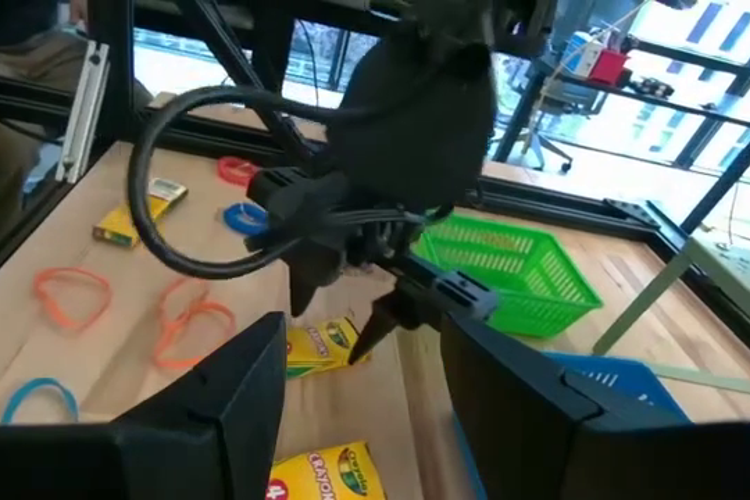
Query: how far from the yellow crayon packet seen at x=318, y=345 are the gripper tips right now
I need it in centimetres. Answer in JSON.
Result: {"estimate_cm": 23.4}
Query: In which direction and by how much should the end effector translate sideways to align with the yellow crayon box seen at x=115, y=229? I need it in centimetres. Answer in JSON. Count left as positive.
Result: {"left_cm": 19.6}
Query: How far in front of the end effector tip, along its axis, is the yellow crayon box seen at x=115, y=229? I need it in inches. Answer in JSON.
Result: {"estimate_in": 10.7}
